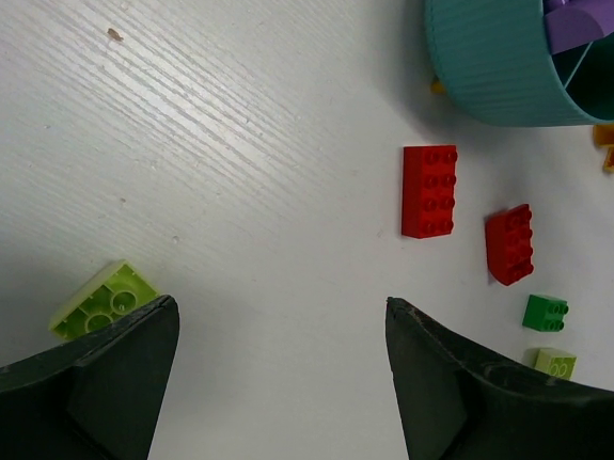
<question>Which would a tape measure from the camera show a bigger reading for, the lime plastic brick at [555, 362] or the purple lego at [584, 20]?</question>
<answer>the lime plastic brick</answer>
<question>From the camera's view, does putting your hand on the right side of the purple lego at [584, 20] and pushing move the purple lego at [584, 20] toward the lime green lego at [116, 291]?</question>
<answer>yes</answer>
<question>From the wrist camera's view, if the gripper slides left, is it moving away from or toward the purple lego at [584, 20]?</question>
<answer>away from</answer>
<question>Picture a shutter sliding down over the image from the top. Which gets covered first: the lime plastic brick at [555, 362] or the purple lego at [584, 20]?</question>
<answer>the purple lego</answer>
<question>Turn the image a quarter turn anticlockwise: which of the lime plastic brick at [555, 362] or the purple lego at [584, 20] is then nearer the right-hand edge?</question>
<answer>the lime plastic brick</answer>
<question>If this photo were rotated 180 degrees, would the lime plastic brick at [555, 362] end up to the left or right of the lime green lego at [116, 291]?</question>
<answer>left</answer>
